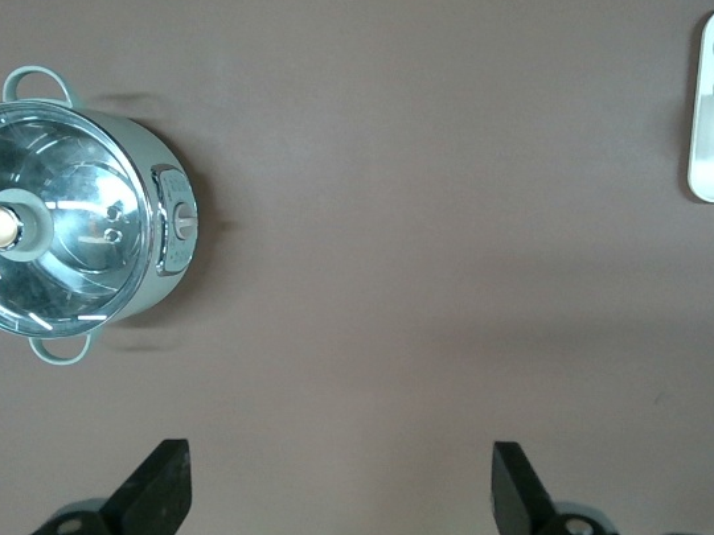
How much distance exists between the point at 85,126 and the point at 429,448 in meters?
0.549

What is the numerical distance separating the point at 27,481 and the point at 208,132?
1.808ft

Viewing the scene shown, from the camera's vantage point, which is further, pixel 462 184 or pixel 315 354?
pixel 315 354

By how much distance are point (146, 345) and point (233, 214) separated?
212 millimetres

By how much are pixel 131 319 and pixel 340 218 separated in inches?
12.03

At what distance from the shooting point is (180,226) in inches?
21.85

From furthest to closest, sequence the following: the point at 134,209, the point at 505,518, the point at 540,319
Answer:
the point at 540,319, the point at 134,209, the point at 505,518

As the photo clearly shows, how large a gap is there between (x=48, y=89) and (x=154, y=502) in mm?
667

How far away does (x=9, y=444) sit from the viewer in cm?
71.6

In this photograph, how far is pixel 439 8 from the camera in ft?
1.949

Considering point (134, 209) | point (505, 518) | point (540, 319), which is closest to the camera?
point (505, 518)

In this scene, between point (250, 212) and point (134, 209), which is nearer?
point (134, 209)

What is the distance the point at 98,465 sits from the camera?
711mm

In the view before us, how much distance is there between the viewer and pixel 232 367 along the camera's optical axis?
67.6cm

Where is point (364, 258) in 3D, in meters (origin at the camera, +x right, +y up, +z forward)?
(0.010, 0.011, 0.642)

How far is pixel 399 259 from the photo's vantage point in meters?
0.639

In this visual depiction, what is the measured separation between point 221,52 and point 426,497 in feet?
2.055

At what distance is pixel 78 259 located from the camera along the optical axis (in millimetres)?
617

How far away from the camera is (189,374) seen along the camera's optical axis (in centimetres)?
68.2

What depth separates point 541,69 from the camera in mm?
595

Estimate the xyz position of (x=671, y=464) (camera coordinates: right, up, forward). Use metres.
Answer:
(0.412, -0.259, 0.649)

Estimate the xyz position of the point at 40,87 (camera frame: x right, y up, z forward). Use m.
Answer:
(-0.388, 0.220, 0.639)

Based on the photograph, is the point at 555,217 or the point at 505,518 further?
the point at 555,217
